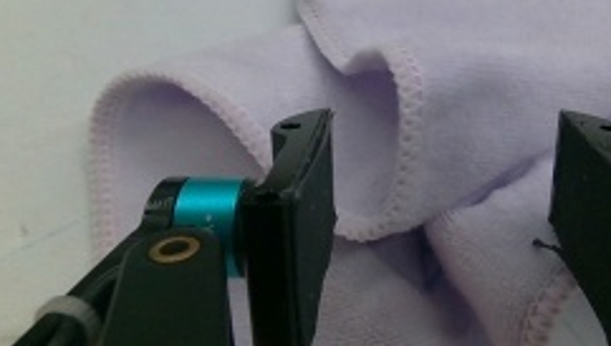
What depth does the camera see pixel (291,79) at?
14.4 centimeters
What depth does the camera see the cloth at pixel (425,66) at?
10.7 centimeters
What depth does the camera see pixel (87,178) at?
15.1 centimeters
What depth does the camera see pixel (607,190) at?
7.6 centimeters
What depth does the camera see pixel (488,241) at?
10.3 centimeters
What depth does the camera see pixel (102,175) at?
14.4 centimeters
